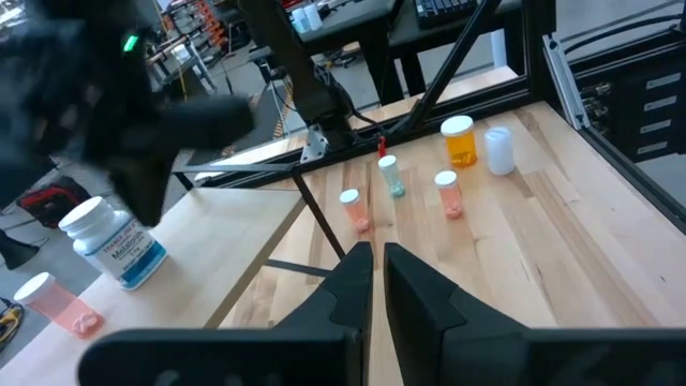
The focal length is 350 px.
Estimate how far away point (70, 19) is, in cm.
19.3
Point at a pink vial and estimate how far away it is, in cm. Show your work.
Pixel: (56, 302)
Opposite edges: (52, 320), (69, 292)
Size in pixels = sqrt((69 - 52)^2 + (320 - 292)^2) = 33 px
Real size: about 2.6 cm
Distance from the camera = focal length * real size / size in pixels = 350 * 2.6 / 33 = 27.6 cm
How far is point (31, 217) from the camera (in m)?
3.286
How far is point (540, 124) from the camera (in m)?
0.525
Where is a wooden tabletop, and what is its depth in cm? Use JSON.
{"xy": [600, 257], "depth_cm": 33.2}
